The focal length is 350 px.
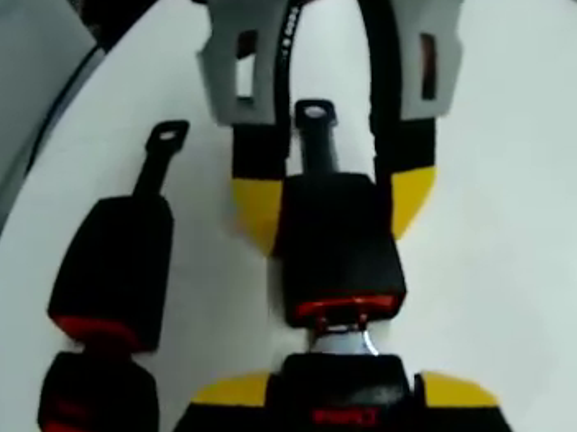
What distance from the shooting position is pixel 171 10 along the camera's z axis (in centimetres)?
39.0

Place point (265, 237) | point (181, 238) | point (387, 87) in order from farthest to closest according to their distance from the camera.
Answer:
point (181, 238) → point (265, 237) → point (387, 87)

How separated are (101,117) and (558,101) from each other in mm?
443

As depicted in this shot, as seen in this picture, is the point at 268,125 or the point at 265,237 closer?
the point at 268,125

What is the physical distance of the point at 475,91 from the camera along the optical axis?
269 millimetres

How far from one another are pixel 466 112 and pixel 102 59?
14.78 inches

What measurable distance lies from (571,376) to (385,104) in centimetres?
16.7

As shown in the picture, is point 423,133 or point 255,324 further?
point 255,324

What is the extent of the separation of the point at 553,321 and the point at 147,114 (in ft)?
1.001

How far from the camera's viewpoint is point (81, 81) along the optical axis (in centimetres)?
29.2

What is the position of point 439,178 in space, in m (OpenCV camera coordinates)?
(0.094, -0.024, 0.203)

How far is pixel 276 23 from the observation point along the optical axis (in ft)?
0.322

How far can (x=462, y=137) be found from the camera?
0.747 ft

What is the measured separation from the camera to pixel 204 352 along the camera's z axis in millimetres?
144

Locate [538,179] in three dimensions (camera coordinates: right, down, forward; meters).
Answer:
(0.179, -0.027, 0.204)

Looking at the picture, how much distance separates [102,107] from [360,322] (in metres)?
0.264

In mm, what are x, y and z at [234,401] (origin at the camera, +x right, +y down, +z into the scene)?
(-16, 50, 84)

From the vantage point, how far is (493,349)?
0.137 m

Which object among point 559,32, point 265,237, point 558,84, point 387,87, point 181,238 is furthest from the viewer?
point 559,32

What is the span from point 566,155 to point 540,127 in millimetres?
37

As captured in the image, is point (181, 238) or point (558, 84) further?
point (558, 84)

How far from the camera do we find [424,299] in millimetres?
156

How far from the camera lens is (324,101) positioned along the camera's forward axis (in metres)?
0.241
